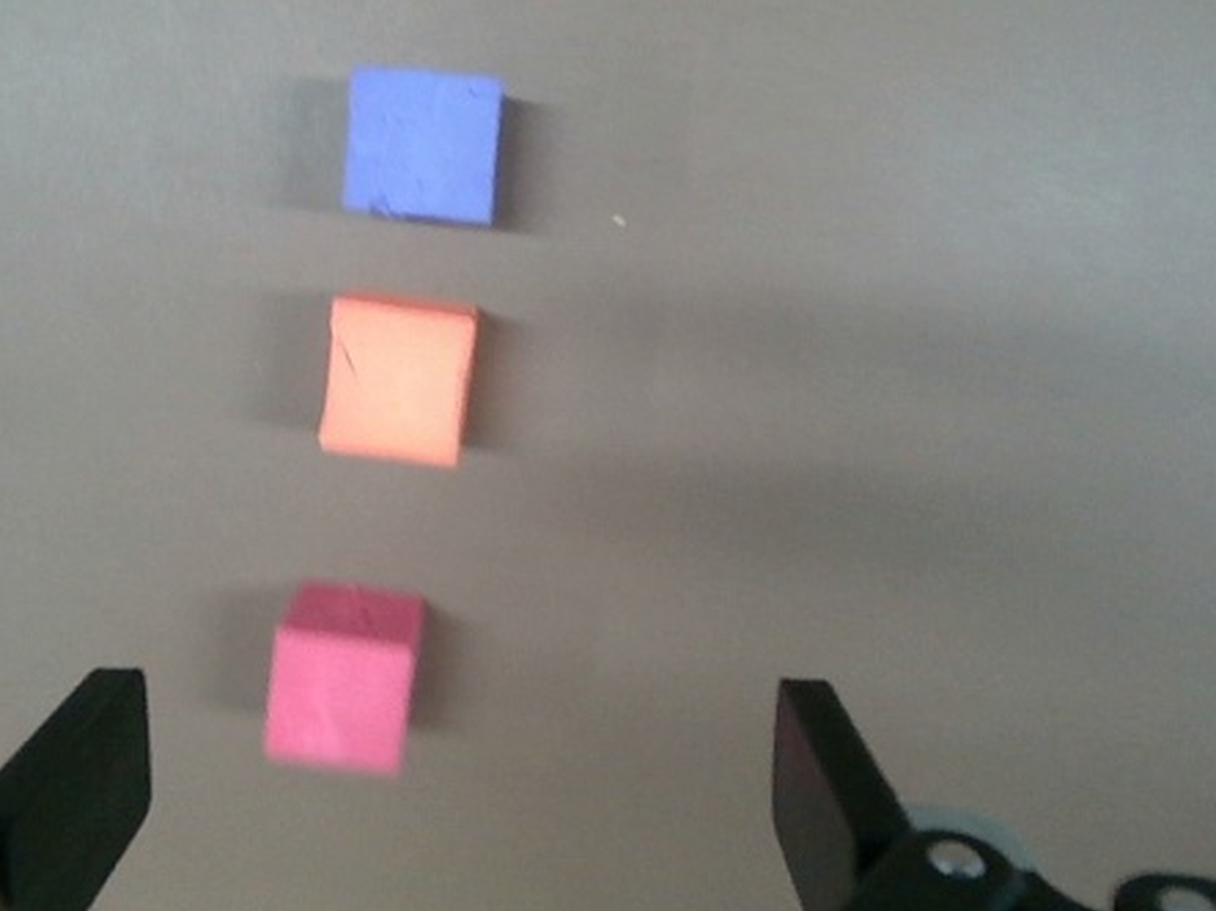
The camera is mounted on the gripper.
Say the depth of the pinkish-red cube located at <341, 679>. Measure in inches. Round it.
It's 18 inches away.
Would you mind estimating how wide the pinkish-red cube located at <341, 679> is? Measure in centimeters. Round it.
6 centimeters or so.
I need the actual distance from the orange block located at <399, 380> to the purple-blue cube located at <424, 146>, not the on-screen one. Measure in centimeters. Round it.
Best guess: 10 centimeters.
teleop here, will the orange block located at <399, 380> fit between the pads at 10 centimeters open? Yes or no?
yes
